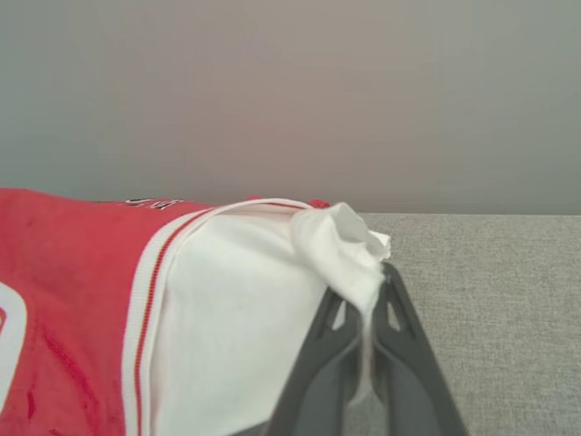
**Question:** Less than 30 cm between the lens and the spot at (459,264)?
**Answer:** Yes.

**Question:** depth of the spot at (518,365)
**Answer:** 16.2 cm.

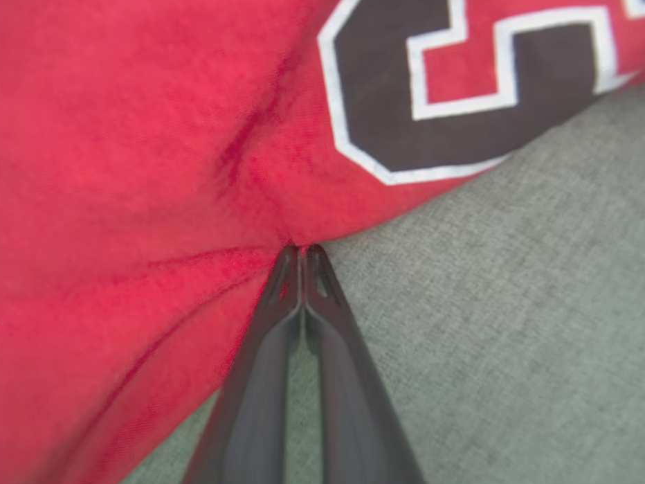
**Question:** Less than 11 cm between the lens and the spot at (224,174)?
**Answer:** Yes.

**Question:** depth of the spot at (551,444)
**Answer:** 10.0 cm.

